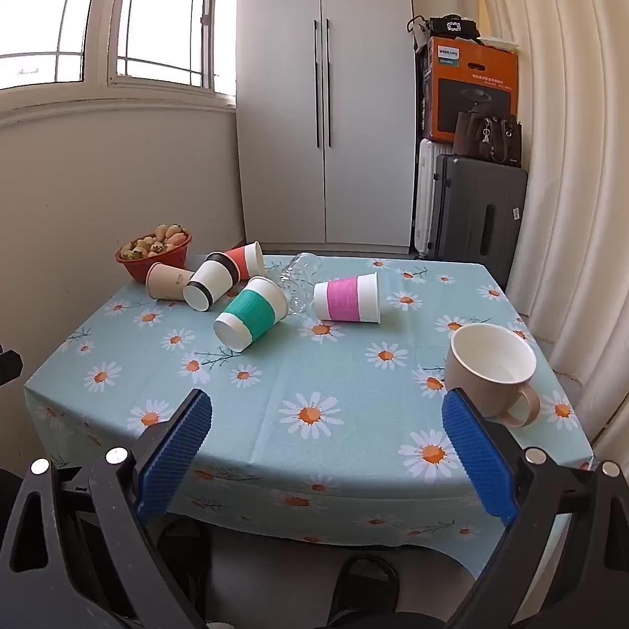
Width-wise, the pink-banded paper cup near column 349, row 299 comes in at 58 millimeters.
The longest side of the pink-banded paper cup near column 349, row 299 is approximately 91 millimeters.
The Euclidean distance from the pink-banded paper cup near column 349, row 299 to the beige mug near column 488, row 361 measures 201 millimeters.
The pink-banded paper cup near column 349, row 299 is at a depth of 420 millimeters.
